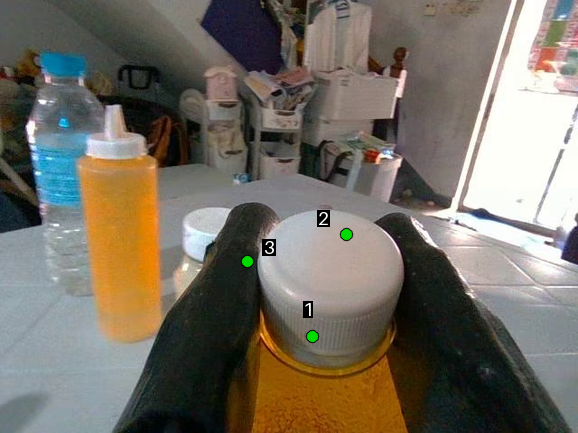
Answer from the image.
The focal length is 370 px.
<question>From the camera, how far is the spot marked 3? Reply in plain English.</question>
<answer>The image puts the spot marked 3 at a depth of 6.8 centimeters.</answer>
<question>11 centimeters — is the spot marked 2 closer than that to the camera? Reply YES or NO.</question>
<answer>YES</answer>
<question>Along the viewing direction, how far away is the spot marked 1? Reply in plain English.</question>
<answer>The spot marked 1 sits 6.4 centimeters from the camera.</answer>
